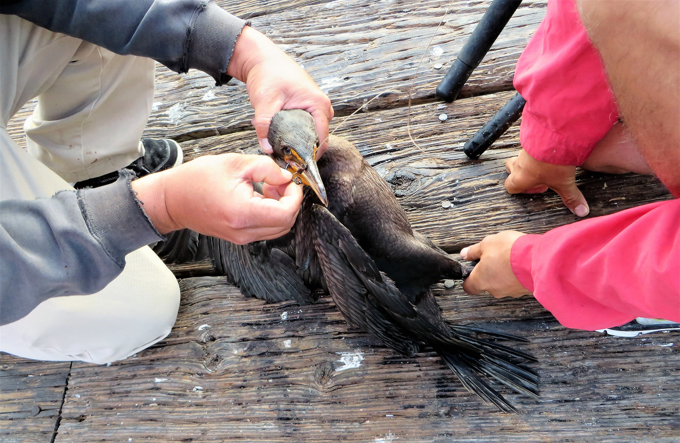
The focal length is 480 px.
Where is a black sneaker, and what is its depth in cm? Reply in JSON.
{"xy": [143, 164], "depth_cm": 83.0}
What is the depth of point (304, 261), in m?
0.664
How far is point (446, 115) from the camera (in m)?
0.800
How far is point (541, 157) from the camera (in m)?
0.640
